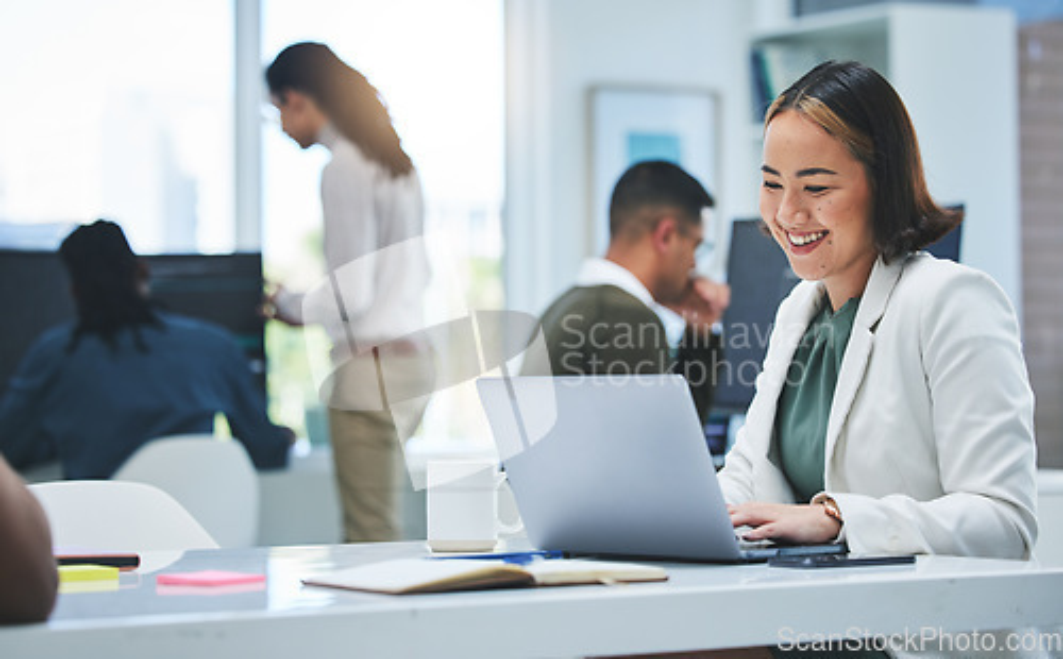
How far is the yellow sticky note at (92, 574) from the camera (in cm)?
238.2
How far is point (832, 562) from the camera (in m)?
2.398
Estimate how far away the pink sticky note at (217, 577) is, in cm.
234.8
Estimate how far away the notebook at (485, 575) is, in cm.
229.3
